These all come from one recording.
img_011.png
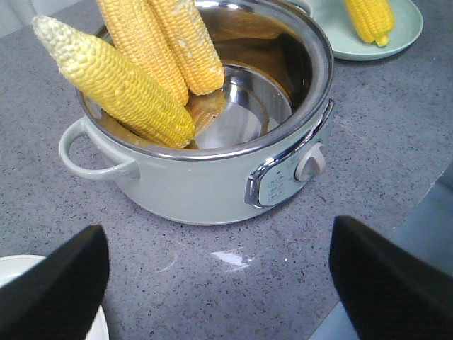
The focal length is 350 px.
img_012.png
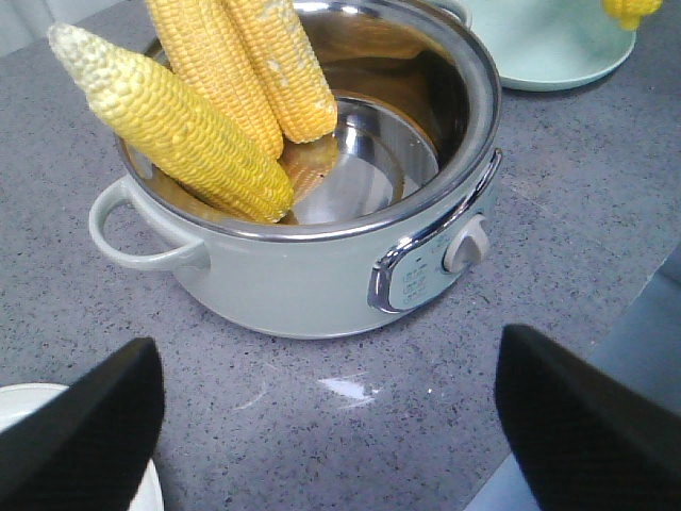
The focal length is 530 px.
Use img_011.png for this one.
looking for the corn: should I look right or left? Left
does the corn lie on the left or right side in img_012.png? Left
